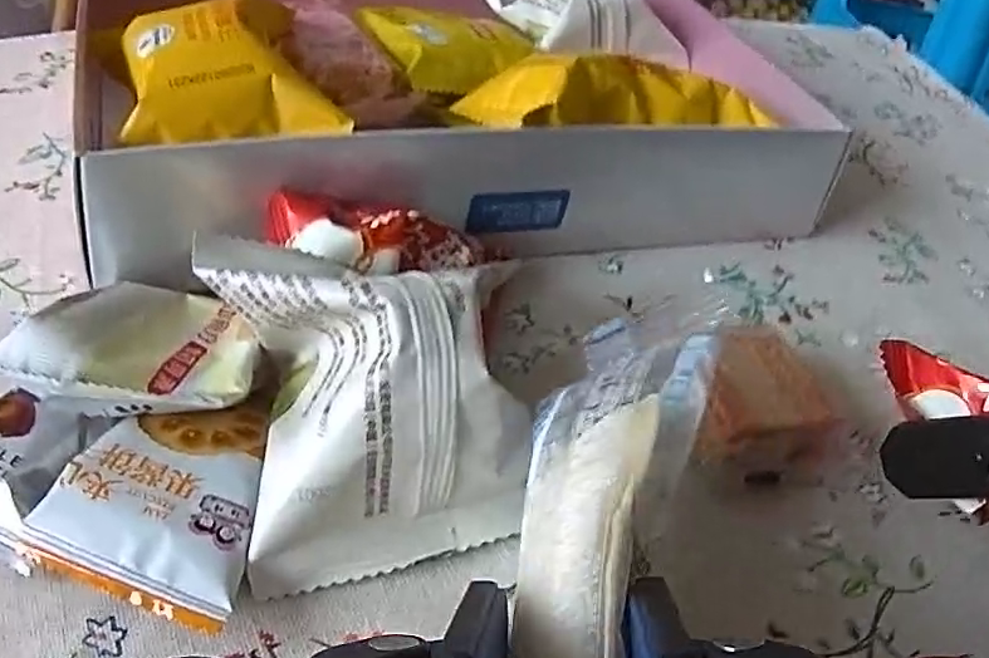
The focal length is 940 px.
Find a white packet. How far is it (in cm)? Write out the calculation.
Location: (395, 452)
Opposite edges: (355, 275), (405, 565)
Apparent size = sqrt((405 - 355)^2 + (565 - 275)^2) = 294 px
Actual size ≈ 6.1 cm
Distance = focal length * actual size / apparent size = 940 * 6.1 / 294 = 19.5 cm
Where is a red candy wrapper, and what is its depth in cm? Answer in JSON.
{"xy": [360, 237], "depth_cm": 22.4}
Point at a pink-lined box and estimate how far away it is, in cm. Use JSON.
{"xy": [542, 191], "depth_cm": 27.2}
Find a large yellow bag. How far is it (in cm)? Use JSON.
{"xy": [206, 67], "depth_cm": 23.6}
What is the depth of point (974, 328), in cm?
32.2
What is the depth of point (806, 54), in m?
0.51
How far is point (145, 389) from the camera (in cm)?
18.2
